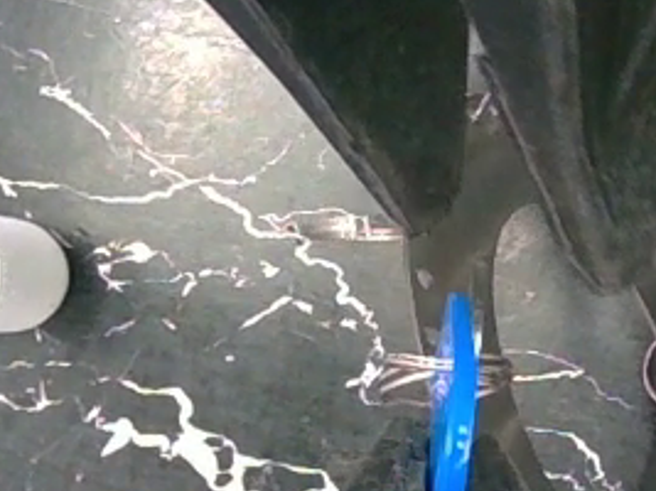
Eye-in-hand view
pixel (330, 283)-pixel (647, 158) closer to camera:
pixel (647, 158)
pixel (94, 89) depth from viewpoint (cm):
34.2
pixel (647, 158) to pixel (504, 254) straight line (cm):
15.6
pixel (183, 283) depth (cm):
33.1
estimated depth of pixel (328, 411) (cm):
31.7
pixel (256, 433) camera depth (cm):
32.3
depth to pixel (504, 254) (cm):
30.4
